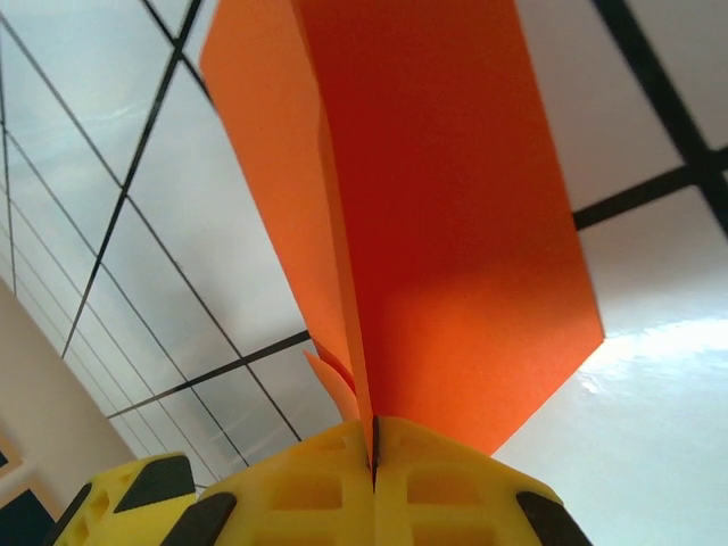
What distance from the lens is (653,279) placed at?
85 mm

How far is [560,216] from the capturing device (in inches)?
3.52

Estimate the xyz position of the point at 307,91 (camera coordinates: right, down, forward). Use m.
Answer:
(-0.014, -0.047, 0.114)

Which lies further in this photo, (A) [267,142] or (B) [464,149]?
(A) [267,142]

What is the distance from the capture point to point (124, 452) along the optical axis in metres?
0.638

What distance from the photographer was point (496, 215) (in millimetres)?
95

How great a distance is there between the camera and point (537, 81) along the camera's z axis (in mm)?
81

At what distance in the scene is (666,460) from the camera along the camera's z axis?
10.2cm

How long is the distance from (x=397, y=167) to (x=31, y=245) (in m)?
0.414

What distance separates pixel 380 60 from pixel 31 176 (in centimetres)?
30.2

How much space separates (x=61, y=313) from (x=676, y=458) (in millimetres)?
516

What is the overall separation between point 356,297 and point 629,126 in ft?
0.254

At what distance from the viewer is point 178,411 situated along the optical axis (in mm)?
355

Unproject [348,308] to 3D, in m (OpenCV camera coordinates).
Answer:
(-0.005, 0.010, 0.140)

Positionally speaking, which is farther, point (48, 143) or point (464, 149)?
point (48, 143)

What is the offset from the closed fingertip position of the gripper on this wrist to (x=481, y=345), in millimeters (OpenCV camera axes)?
(28, -17, 21)

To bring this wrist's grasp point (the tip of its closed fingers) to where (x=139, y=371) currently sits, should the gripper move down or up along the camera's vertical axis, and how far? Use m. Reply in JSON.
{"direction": "down", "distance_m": 0.042}

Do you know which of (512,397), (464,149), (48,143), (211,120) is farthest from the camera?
(48,143)

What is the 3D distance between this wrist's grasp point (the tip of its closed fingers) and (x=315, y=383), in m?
0.099

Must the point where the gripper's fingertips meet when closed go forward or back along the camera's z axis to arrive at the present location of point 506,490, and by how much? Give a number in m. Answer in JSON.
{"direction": "back", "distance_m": 0.030}

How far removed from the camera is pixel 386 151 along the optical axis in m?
0.103

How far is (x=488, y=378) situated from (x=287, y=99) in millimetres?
92

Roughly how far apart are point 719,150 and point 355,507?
77 mm

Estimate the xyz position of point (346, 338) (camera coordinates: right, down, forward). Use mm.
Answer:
(-6, 21, 153)

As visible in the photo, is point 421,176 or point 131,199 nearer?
point 421,176

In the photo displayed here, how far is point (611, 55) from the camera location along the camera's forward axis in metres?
0.072

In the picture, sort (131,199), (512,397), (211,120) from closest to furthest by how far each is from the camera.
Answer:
(512,397) → (211,120) → (131,199)
